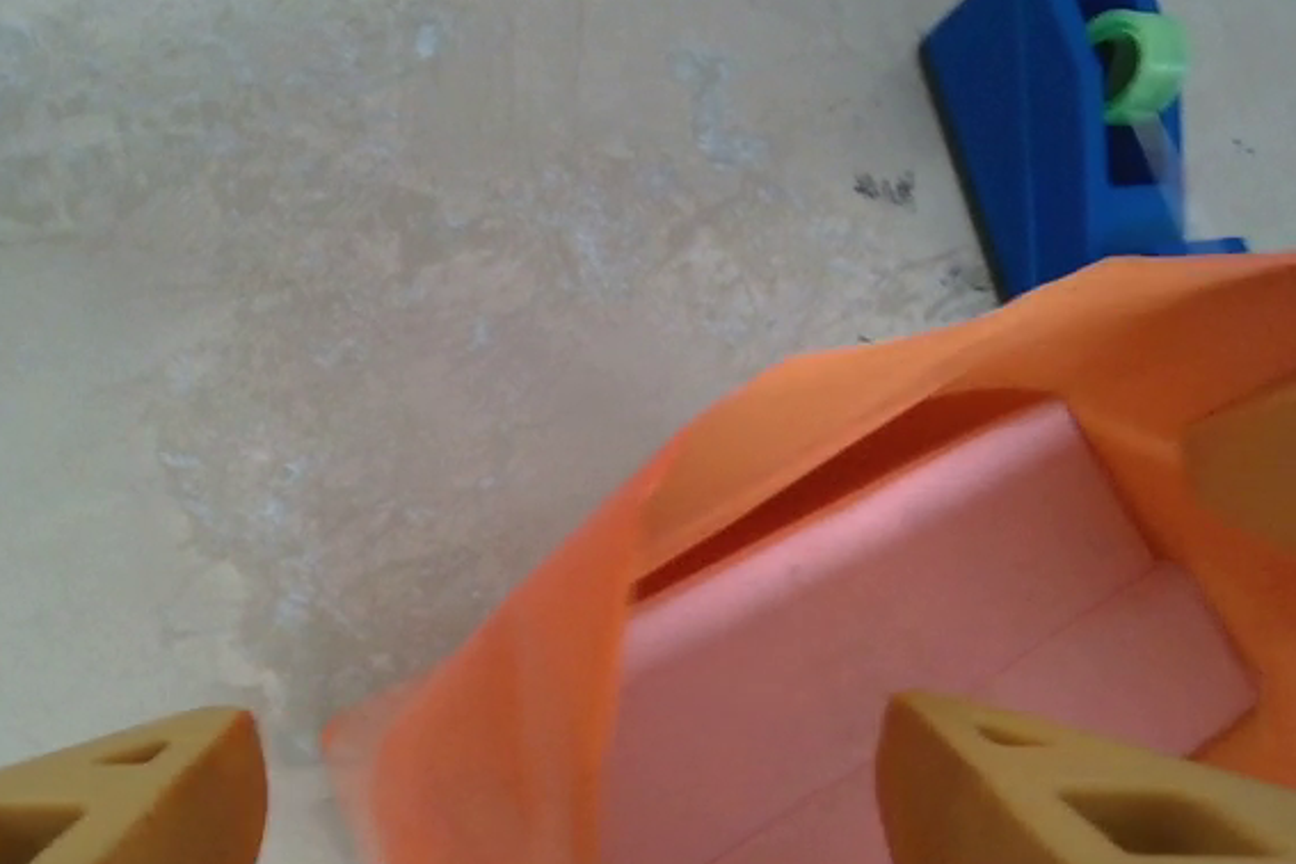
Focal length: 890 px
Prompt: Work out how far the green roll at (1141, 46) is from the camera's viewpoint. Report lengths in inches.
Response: 12.8 inches

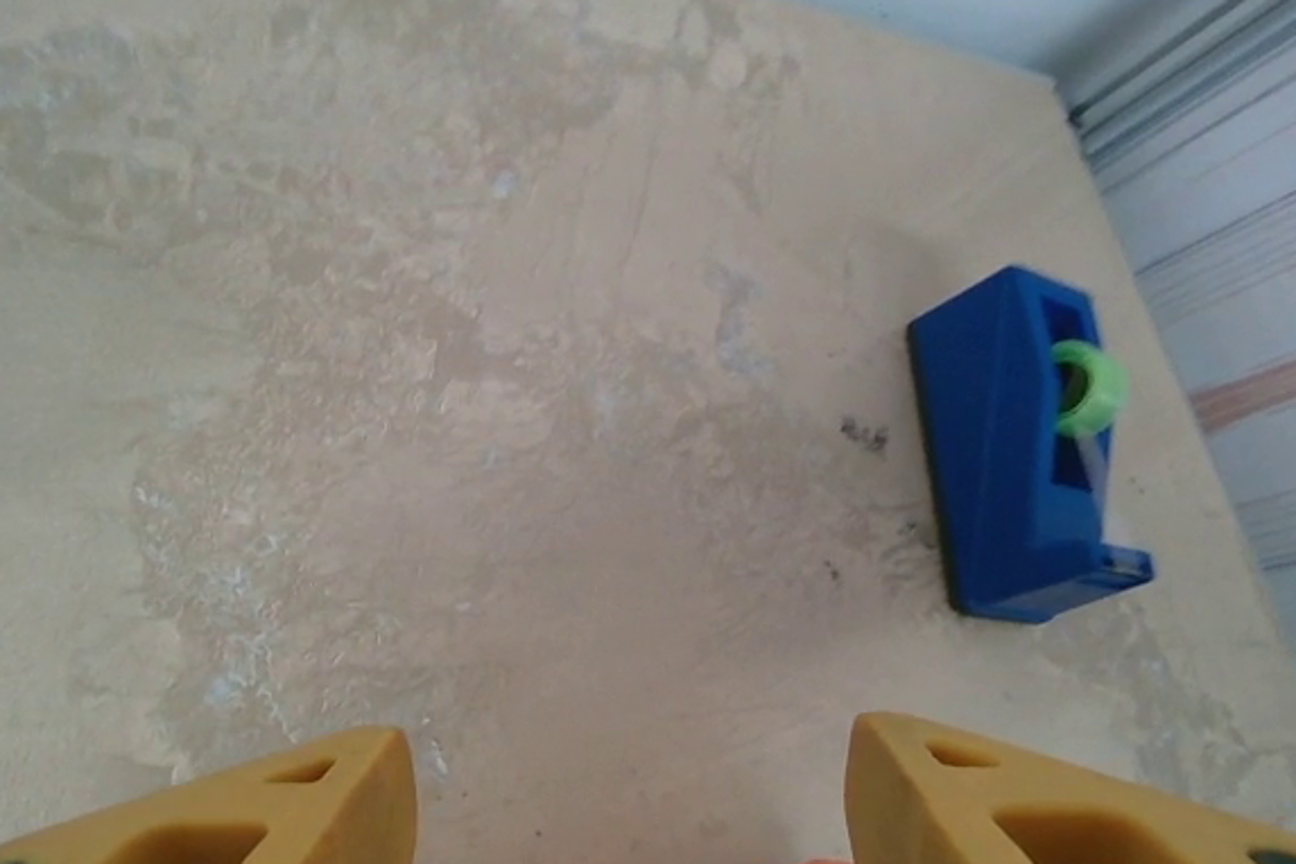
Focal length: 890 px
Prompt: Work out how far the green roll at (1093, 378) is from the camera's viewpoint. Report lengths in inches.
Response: 15.1 inches

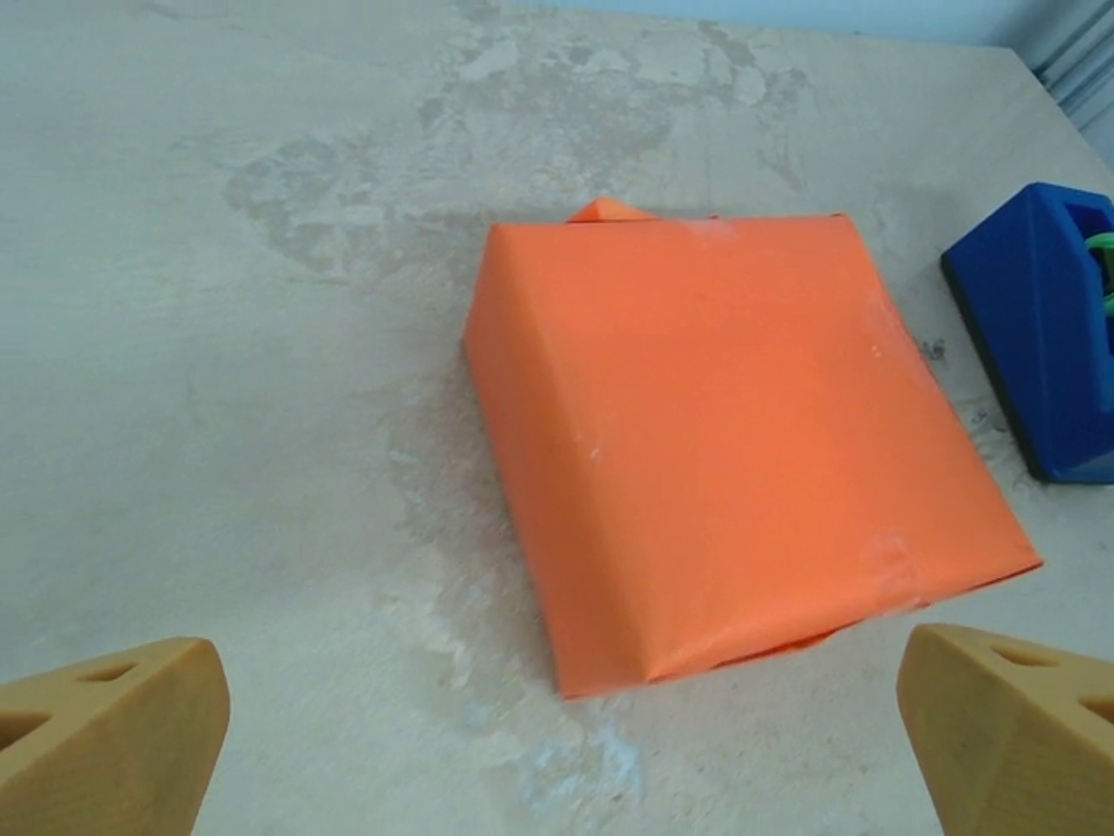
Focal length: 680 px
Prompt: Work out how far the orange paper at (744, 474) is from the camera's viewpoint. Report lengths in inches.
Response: 8.0 inches

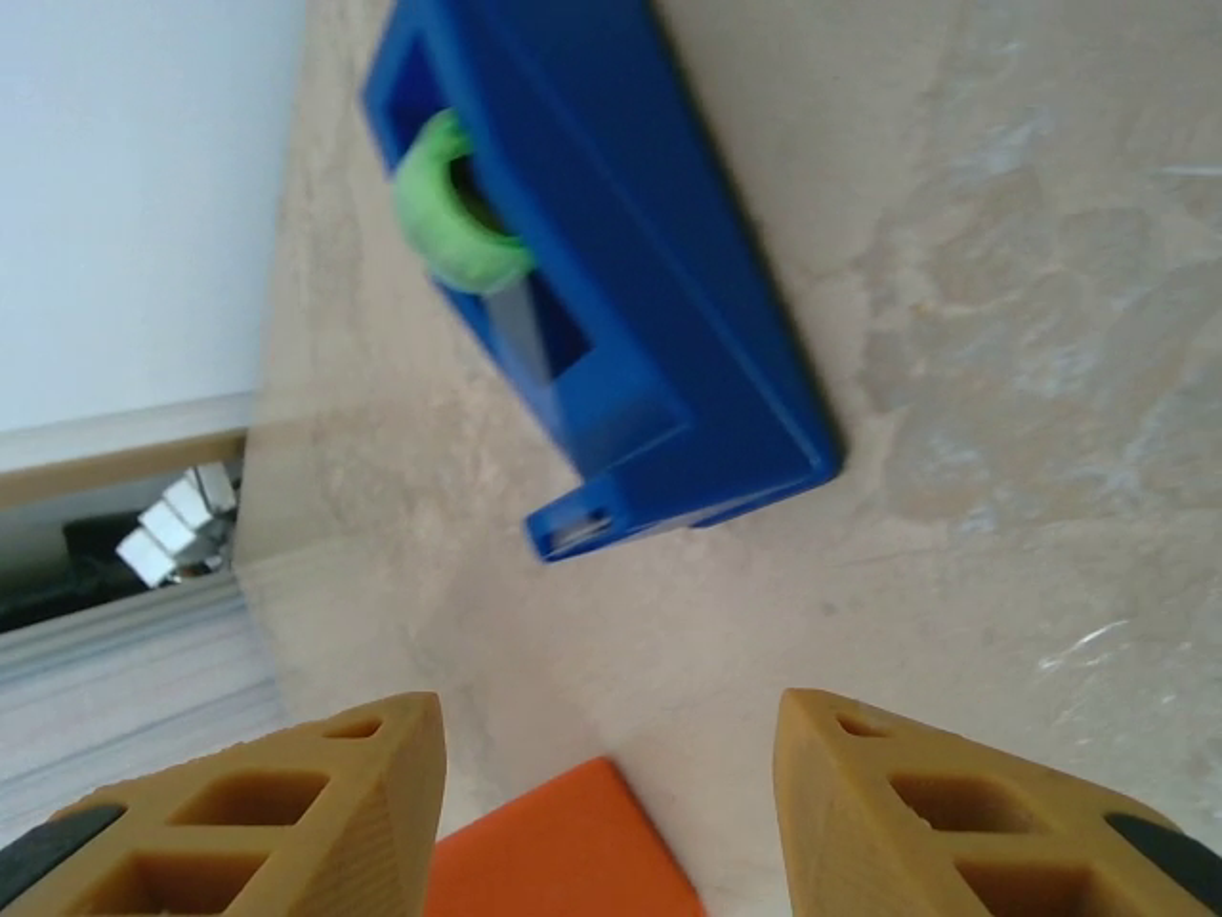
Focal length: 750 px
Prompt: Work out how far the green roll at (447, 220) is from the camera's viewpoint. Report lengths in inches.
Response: 6.8 inches

